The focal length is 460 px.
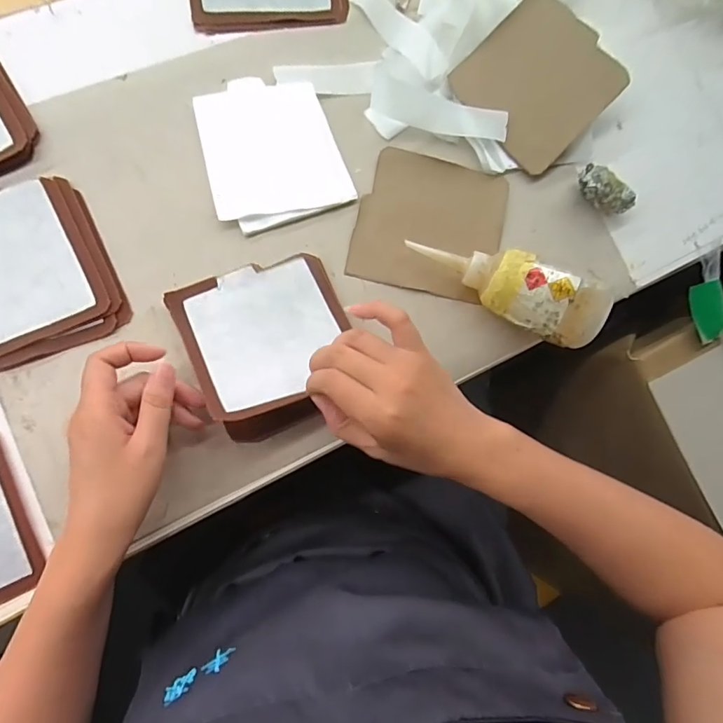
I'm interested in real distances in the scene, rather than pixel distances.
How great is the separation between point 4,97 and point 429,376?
1.341 feet

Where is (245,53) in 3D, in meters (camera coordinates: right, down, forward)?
(-0.103, -0.274, 0.411)

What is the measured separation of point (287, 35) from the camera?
1.371 ft

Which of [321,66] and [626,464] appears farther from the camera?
[626,464]

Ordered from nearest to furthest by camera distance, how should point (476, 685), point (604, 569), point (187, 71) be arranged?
point (476, 685) → point (604, 569) → point (187, 71)

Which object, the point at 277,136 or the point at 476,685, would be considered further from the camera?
the point at 277,136

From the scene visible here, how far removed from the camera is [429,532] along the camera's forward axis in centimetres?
48.3

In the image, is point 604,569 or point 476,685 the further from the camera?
point 604,569

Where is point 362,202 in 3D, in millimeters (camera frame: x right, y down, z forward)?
(1, -142, 412)

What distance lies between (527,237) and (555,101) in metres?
0.130

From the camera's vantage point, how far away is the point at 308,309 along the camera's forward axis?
1.263ft

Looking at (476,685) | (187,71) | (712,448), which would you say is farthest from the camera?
(712,448)

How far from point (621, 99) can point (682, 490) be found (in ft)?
1.302

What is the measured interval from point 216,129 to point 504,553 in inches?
20.66

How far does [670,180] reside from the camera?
455mm

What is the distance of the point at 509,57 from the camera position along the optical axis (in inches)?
17.02

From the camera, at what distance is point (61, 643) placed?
0.277 meters

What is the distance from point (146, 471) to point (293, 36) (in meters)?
0.392

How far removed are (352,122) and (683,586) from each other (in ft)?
1.462

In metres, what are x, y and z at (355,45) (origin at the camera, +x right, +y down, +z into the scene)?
(-0.005, -0.291, 0.424)

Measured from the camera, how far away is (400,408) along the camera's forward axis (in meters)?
0.289

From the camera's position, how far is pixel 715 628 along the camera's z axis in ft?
0.915

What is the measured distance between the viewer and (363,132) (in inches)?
16.50
